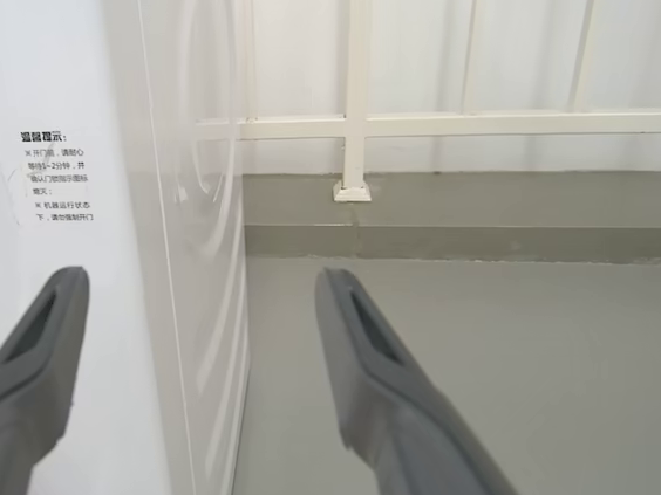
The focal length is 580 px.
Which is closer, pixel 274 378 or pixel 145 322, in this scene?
pixel 145 322

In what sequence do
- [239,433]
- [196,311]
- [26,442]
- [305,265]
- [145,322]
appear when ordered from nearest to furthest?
[26,442] < [145,322] < [196,311] < [239,433] < [305,265]

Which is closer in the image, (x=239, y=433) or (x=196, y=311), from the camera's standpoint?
(x=196, y=311)

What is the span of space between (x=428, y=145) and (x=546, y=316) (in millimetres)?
496

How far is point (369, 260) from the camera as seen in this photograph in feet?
3.86

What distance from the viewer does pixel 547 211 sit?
4.031ft

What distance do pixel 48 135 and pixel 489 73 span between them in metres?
1.18

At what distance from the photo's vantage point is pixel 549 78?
129.2 cm

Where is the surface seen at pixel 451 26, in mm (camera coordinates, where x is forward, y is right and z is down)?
(1250, 236, -449)

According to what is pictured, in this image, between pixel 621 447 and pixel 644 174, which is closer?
pixel 621 447

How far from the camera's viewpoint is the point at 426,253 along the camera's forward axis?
118.8 centimetres

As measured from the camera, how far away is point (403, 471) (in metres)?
0.07

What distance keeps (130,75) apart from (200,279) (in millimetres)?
211

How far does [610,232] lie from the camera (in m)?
1.18

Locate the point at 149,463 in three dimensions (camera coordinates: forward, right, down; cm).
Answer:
(33.2, -10.7, 13.1)

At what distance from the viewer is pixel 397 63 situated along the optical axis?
1.28 m

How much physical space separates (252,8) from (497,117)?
54.1 cm

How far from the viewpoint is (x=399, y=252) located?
1185 mm

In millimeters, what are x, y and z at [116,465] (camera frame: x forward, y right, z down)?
(332, -129, 134)

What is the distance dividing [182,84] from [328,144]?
39.18 inches

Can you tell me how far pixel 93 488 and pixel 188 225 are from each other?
0.18 meters

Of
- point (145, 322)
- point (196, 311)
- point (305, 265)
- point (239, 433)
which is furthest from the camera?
point (305, 265)

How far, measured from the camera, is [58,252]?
264 millimetres
